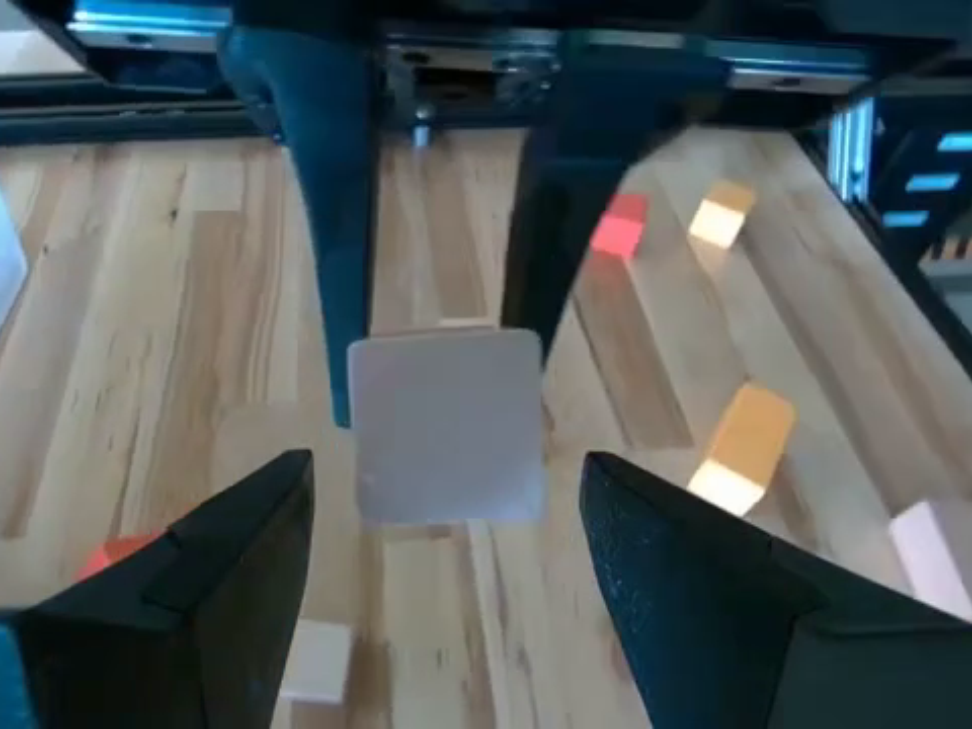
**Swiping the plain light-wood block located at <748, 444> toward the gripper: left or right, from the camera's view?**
left

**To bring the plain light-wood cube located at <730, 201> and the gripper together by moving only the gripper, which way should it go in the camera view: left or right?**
right

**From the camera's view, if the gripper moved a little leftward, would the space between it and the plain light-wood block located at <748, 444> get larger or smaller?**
larger

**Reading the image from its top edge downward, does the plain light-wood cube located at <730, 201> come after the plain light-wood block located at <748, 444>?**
no

